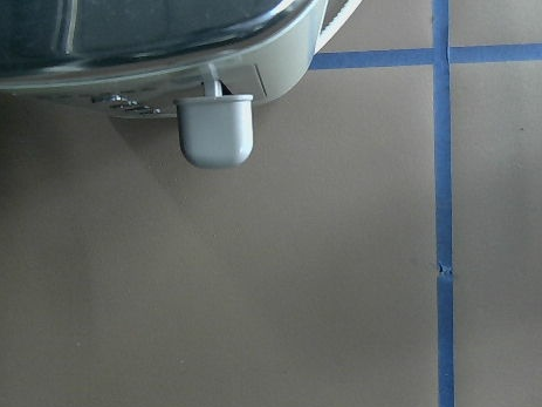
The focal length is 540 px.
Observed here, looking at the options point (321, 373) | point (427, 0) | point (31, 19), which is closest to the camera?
point (31, 19)

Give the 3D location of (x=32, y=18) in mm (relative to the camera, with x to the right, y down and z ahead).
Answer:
(-66, -51, 149)

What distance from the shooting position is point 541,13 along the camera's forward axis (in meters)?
0.323

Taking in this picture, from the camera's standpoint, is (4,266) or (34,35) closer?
(34,35)

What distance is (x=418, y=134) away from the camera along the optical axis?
334 mm

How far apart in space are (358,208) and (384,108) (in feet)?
0.209

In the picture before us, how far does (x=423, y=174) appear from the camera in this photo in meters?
0.337

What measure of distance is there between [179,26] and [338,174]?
0.203 m

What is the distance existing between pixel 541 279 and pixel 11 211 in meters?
0.338

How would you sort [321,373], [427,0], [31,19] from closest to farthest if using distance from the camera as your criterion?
[31,19]
[427,0]
[321,373]

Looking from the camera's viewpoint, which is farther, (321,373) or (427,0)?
(321,373)

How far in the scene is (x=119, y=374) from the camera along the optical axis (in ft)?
1.174

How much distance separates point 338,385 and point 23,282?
0.699 feet

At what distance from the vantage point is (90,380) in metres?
0.359

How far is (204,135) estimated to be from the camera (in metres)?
0.197

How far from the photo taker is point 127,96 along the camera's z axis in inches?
8.02

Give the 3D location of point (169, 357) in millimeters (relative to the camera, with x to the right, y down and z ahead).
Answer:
(-66, 99, 355)

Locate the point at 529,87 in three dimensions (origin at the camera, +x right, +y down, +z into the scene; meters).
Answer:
(0.158, -0.071, 0.328)

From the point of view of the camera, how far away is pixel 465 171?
0.335 metres

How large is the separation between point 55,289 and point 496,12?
325mm

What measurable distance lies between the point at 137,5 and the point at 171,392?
0.275 meters

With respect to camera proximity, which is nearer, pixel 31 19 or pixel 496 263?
pixel 31 19

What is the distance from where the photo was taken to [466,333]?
346 millimetres
